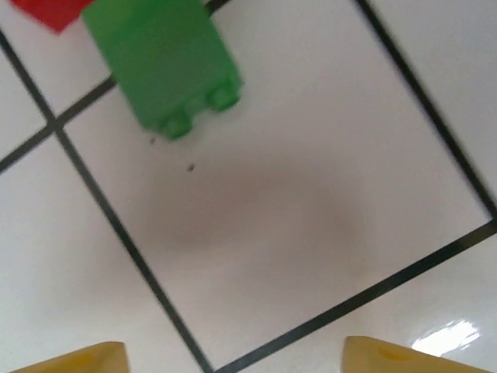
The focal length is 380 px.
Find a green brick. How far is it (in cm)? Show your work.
Location: (164, 69)
Endpoints: (115, 79), (213, 25)
Apparent size = √((213 - 115)² + (79 - 25)²) = 112 px
Real size ≈ 3.1 cm
Depth = focal length × real size / apparent size = 380 × 3.1 / 112 = 10.5 cm
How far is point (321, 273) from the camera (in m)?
0.12
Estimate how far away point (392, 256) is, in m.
0.11
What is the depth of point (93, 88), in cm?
12.2
